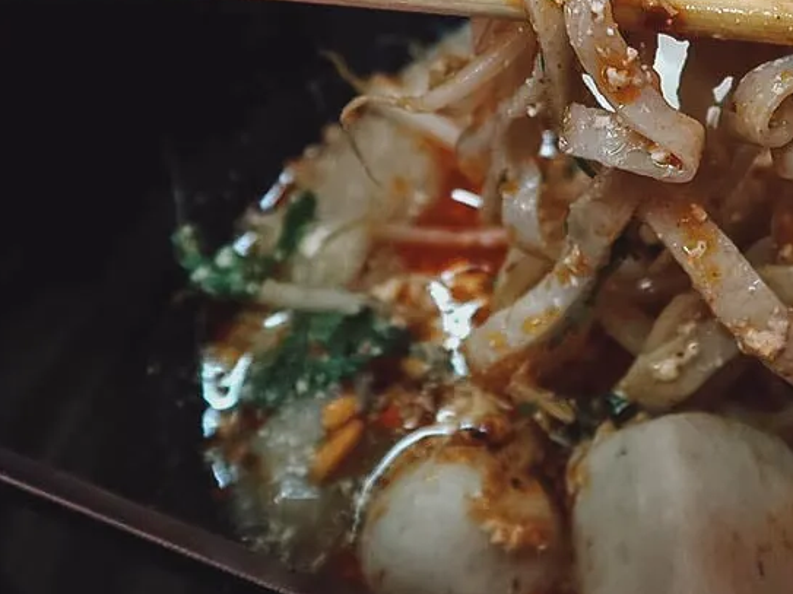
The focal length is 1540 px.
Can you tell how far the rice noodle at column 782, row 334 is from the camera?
It's about 185 millimetres away.
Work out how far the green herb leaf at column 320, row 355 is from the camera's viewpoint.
Looks like 220 millimetres.
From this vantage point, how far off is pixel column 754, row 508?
About 191 millimetres from the camera.
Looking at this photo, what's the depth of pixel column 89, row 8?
The camera is 227 millimetres from pixel column 89, row 8.
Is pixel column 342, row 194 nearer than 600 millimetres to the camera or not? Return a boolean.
true
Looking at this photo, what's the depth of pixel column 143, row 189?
229 millimetres or so.
